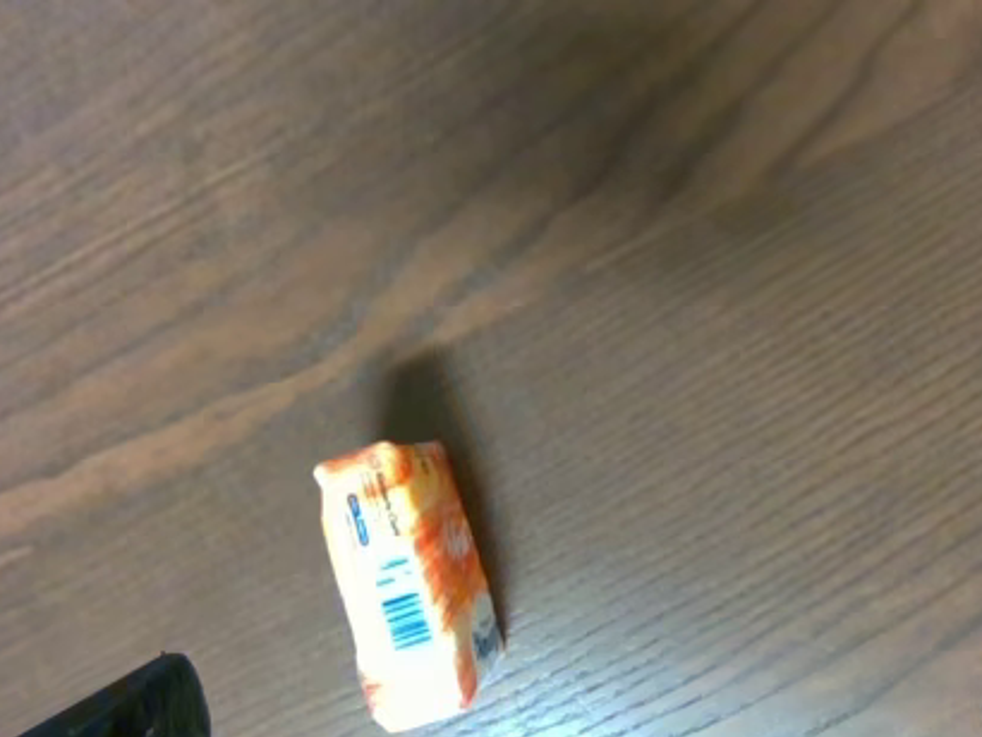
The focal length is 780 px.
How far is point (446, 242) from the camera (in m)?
0.261
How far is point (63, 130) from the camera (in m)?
0.273
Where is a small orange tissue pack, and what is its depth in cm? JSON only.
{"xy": [413, 587], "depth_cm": 20.5}
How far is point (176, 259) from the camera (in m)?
0.268
